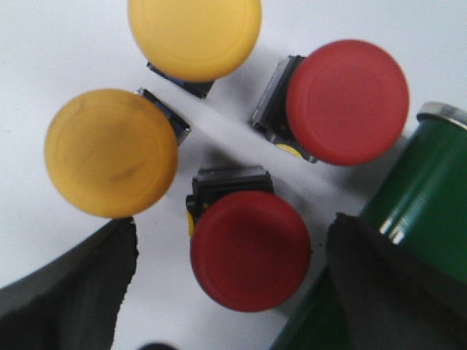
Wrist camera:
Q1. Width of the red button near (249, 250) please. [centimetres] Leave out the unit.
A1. 3.7

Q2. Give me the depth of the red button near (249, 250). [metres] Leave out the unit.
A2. 0.110

